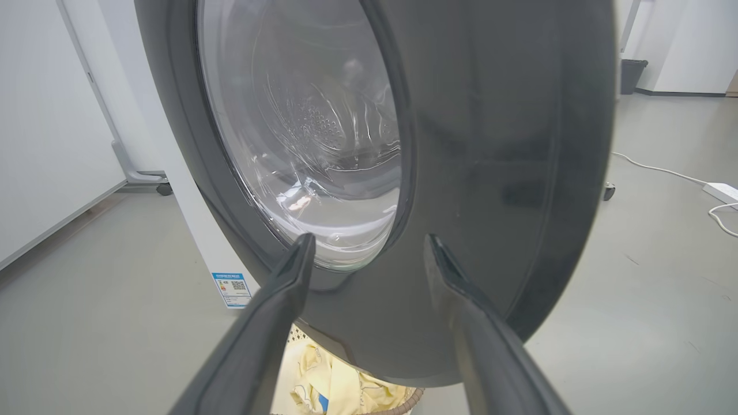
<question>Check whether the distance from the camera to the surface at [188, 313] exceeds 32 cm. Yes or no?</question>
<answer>Yes</answer>
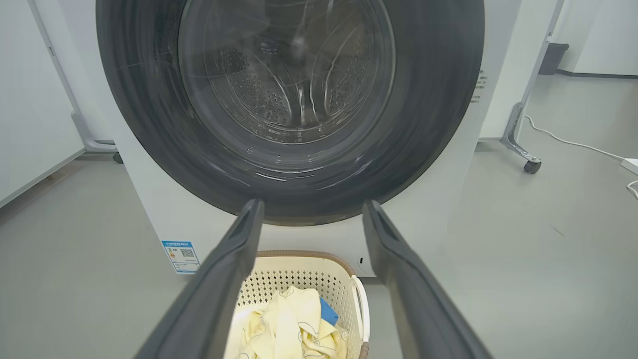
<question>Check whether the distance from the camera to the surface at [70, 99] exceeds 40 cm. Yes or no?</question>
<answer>Yes</answer>
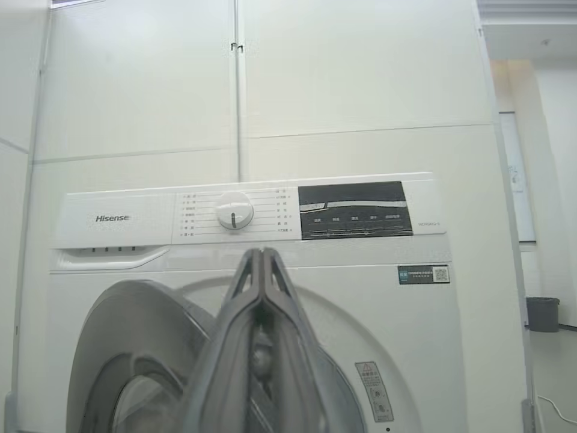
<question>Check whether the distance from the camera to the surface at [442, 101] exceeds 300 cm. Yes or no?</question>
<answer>No</answer>
